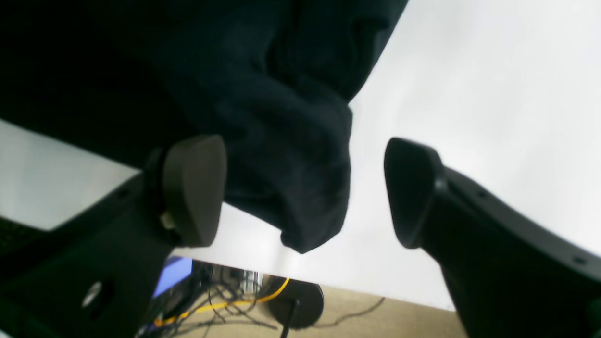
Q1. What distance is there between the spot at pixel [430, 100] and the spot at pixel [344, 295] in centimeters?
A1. 89.2 centimeters.

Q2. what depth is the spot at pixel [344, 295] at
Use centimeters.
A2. 93.2 centimeters.

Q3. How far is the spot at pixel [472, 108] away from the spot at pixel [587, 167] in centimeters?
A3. 8.7 centimeters.

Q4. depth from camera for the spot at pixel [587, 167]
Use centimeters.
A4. 17.9 centimeters.

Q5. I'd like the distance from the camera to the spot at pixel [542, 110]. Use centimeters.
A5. 18.4 centimeters.

